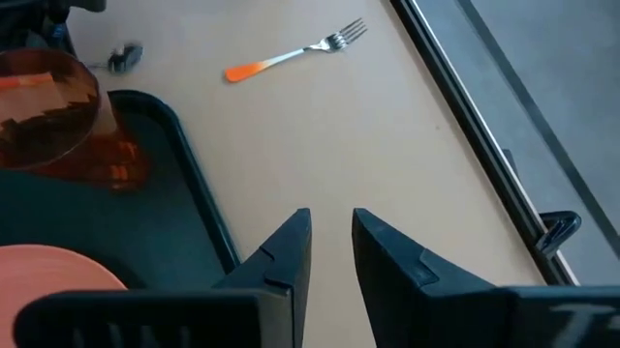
Depth estimate for the tray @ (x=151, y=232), please. Roughly is fine.
I'd say 35 cm.
Looking down the gripper's axis, how far ahead of the tips is the fork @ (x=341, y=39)? Roughly is fine.
40 cm from the fingertips.
What would it take, sideways and vertically, for the arm to point at the fork? Roughly is fine.
4 cm to the right and 8 cm up in the gripper frame.
